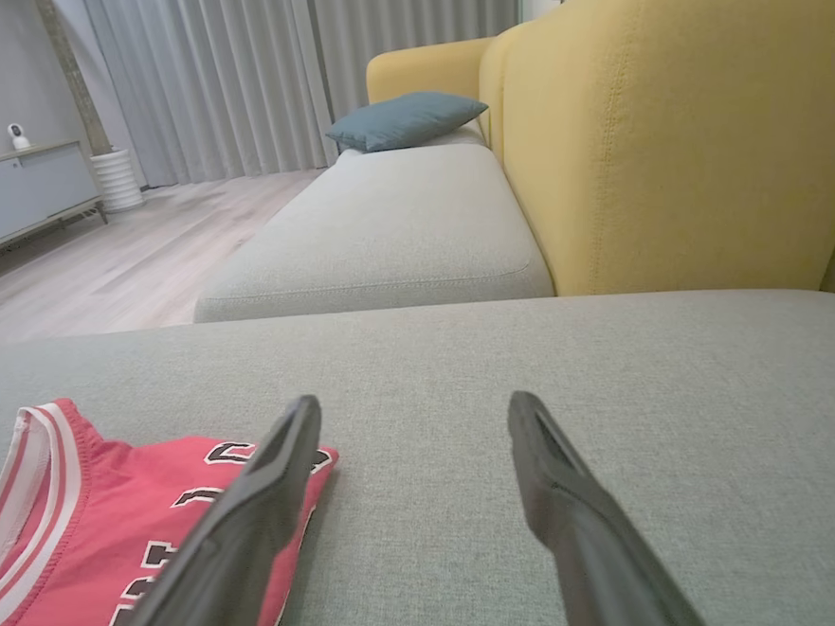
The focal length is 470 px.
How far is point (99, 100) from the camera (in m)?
3.248
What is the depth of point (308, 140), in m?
3.591
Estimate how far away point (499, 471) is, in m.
0.279
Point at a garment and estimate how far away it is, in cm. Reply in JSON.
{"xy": [97, 507], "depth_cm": 25.9}
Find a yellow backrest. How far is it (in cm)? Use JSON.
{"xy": [682, 131], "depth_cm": 48.0}
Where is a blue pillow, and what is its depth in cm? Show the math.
Location: (395, 123)
Opposite edges: (337, 141), (477, 100)
Size in the image = sqrt((477 - 337)^2 + (141 - 100)^2) = 146 px
Real size: about 54.1 cm
Distance from the camera = focal length * real size / size in the image = 470 * 54.1 / 146 = 174.2 cm
